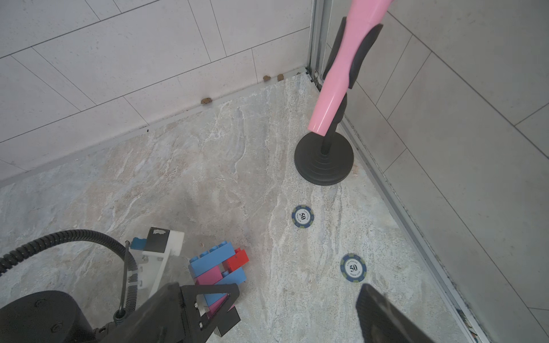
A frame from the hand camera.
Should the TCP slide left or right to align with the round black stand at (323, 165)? right
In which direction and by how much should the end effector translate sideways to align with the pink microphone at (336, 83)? right by 7.2 cm
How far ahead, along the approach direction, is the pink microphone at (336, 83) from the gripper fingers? 16.3 cm
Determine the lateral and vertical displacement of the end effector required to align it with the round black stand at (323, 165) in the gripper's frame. right by 10.7 cm / down by 5.2 cm
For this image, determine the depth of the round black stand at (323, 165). 36.8 cm
